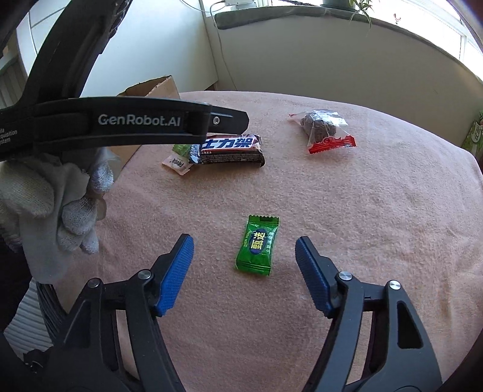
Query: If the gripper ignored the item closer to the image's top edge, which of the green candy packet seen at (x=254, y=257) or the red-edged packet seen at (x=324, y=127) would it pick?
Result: the green candy packet
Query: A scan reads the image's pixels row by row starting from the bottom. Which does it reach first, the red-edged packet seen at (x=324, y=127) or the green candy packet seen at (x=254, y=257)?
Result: the green candy packet
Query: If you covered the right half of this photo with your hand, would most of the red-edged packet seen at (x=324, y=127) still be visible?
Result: no
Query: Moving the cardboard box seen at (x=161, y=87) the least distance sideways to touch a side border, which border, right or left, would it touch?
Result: left
